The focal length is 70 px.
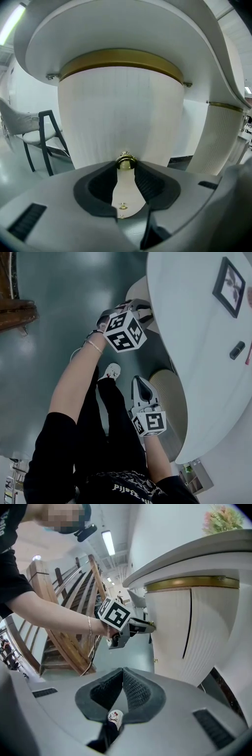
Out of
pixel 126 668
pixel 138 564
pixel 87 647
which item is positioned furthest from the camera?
pixel 138 564

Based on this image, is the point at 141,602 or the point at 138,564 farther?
the point at 138,564

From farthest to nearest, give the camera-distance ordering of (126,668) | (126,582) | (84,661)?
(84,661), (126,582), (126,668)

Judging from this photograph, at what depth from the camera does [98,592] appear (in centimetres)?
236.3

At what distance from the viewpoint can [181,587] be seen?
0.453 ft

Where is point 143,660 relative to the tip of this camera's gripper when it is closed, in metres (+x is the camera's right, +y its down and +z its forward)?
(0.231, 0.329, 0.774)

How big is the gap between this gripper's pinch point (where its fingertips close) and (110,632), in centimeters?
14.4

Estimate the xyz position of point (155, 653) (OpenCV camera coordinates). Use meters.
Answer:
(0.162, 0.130, 0.384)

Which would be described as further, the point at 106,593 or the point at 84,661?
the point at 106,593

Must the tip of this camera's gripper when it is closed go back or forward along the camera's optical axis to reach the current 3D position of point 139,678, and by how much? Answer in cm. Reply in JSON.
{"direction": "back", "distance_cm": 3.8}

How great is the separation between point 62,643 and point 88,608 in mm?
1085

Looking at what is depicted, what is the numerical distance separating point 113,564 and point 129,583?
4329 millimetres

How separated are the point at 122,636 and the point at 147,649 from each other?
2.937 ft

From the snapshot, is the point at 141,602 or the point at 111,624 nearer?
the point at 111,624

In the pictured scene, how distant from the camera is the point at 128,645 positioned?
1232 mm

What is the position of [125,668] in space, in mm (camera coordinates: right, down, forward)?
(0, 53, 97)

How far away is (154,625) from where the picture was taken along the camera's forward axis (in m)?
0.291

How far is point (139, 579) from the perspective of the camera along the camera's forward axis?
0.162m

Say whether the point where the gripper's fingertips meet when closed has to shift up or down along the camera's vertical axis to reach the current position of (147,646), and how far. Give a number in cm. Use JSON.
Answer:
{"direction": "down", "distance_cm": 19.1}

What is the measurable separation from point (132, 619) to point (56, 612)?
0.234 m

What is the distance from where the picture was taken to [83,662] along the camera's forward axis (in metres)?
0.714

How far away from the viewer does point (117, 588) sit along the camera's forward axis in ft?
12.430

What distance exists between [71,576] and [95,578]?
1614 millimetres

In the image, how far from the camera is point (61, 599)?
220.5 cm

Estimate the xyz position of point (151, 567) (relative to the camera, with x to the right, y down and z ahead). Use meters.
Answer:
(0.044, -0.107, 0.103)

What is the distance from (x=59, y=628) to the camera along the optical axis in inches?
6.65

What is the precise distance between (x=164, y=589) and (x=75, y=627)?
0.270 m
